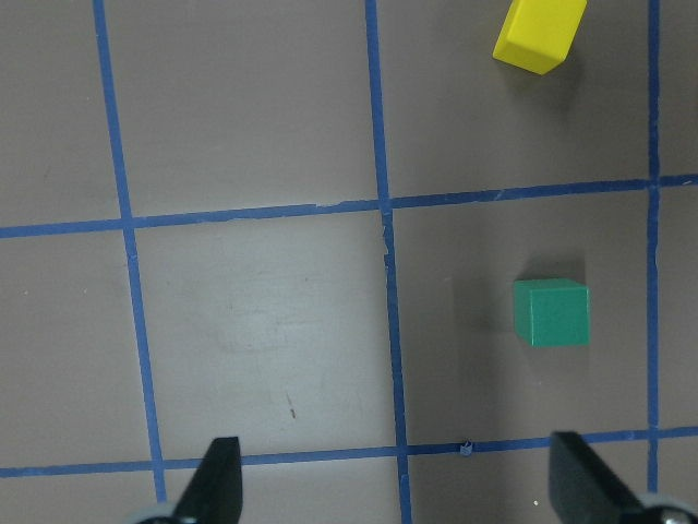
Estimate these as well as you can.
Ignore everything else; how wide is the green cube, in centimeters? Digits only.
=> 6.2
